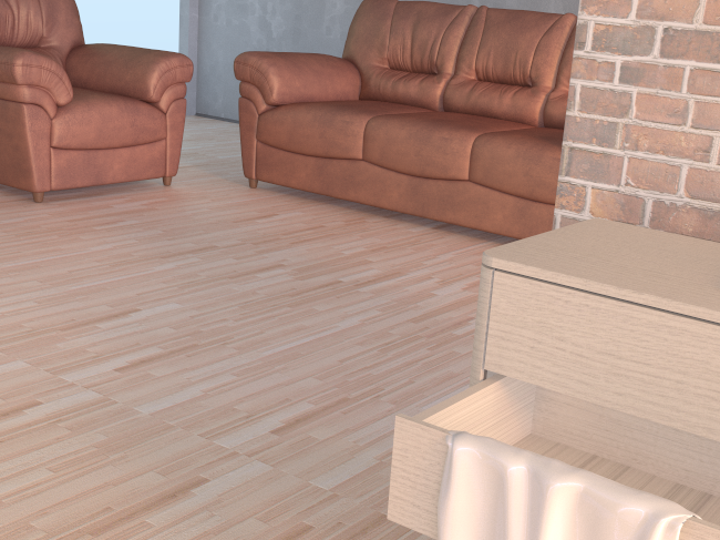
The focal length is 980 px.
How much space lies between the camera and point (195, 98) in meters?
7.46

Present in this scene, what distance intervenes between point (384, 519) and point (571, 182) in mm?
713

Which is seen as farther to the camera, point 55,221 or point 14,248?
point 55,221

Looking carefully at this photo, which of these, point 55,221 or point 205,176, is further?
point 205,176

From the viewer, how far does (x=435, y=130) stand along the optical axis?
4.16 meters

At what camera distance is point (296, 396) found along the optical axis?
2.39m

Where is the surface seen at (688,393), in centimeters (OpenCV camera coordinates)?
(40, 15, 118)

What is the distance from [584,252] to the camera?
4.54 feet

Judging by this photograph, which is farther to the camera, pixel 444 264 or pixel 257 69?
pixel 257 69

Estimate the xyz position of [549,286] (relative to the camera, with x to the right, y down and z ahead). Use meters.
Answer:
(0.25, 0.02, 1.27)

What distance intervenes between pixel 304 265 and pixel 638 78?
6.81 ft

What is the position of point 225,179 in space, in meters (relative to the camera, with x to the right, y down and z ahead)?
(-0.68, -0.46, 5.07)

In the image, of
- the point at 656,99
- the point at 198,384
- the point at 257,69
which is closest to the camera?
the point at 656,99

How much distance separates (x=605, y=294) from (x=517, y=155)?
2.75 meters

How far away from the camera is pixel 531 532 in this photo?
108cm

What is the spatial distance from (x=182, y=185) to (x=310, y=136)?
72 centimetres

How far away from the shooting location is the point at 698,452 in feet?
4.36

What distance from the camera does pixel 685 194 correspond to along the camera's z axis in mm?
1596

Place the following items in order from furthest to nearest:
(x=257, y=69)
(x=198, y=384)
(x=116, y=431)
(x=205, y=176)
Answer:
(x=205, y=176) > (x=257, y=69) > (x=198, y=384) > (x=116, y=431)

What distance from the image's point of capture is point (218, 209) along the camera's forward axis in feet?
14.3

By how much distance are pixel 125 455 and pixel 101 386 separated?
1.24ft

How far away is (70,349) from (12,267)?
0.81m

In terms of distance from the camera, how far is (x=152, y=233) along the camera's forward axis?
12.7 feet
